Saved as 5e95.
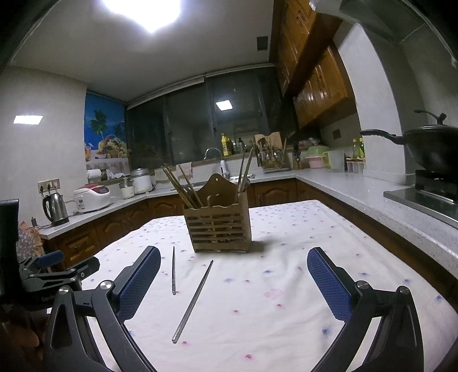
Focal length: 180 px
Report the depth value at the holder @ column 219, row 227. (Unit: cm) 40
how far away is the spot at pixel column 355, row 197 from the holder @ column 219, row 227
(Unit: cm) 43
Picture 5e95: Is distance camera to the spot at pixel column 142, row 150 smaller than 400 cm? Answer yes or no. yes
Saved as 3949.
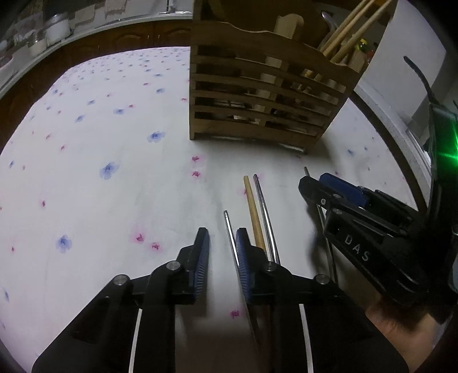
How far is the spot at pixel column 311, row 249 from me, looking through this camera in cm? 13
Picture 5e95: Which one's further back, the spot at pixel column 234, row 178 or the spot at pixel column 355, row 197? spot at pixel column 234, row 178
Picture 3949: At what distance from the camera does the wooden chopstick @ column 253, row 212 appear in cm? 14
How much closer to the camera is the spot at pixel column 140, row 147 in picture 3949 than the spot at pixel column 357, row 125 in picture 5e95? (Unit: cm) 90
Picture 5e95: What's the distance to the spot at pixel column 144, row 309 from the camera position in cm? 22
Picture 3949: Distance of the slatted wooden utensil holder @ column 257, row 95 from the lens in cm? 13
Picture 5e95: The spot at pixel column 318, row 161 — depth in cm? 156
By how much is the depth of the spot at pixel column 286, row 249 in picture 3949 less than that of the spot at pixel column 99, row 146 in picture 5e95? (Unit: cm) 153
